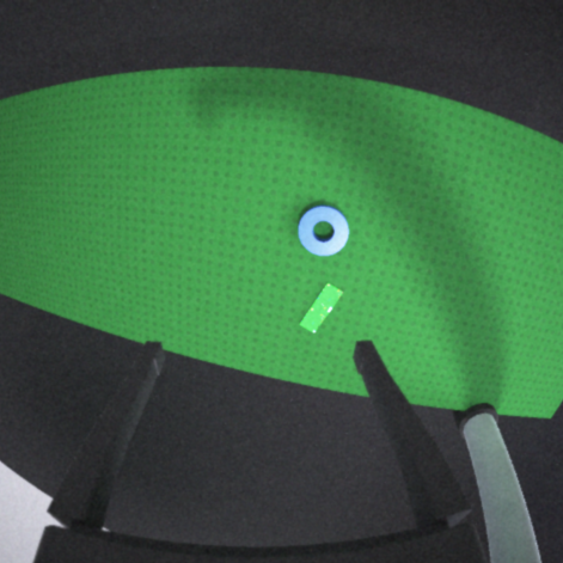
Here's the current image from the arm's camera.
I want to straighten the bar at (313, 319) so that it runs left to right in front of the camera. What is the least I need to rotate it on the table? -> roughly 61°
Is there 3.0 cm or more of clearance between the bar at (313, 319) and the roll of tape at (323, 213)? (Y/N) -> Y
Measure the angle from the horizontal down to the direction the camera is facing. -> roughly 67°
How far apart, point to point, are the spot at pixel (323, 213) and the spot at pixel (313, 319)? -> roughly 17.6 cm
